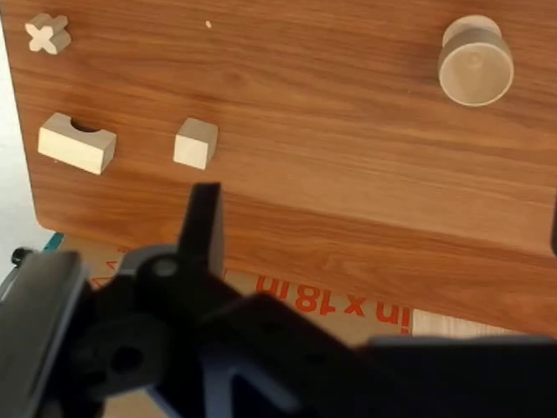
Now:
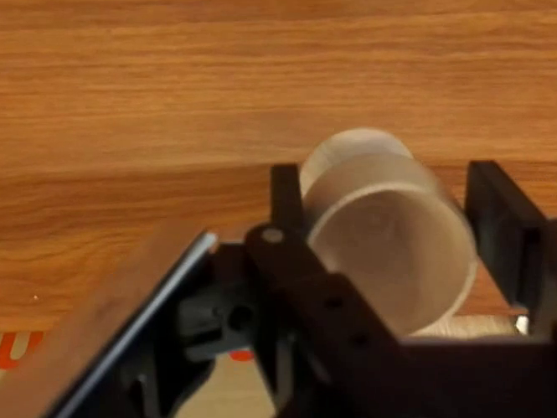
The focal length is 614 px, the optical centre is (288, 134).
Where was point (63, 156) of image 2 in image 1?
[327, 204]
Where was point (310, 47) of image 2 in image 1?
[462, 184]
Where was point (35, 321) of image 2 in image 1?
[285, 275]
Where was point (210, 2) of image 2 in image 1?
[418, 157]
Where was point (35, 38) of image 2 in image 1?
[332, 154]
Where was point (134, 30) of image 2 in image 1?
[379, 160]
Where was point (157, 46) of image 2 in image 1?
[387, 169]
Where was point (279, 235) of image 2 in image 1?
on the gripper
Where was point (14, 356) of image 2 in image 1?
[270, 290]
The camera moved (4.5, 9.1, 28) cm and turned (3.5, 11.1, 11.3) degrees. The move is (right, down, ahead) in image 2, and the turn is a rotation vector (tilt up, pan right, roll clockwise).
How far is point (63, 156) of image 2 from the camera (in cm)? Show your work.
Same point in image 1: (327, 204)
Lens distortion: small
Corrected for the turn = (327, 204) rotated by (-3.5, -11.1, -11.3) degrees = (225, 245)
Disparity in x = 225 - 63 = 162 px
Pixels from centre = 225 - 288 = -63 px
Depth = (focal length * move right - pixels from centre * move ahead) / disparity = (614 * 4.5 - (-63) * 28) / 162 = (2763 - (-1764)) / 162 = 4527 / 162 = 27.9 cm
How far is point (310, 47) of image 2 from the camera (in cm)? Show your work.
Same point in image 1: (462, 184)
Lens distortion: small
Corrected for the turn = (462, 184) rotated by (-3.5, -11.1, -11.3) degrees = (350, 197)
Disparity in y = 197 - 47 = 150 px
Pixels from centre = 197 - 134 = 63 px
Depth = (focal length * move down - pixels from centre * move ahead) / disparity = (614 * 9.1 - 63 * 28) / 150 = (5587.4 - 1764) / 150 = 3823.4 / 150 = 25.5 cm
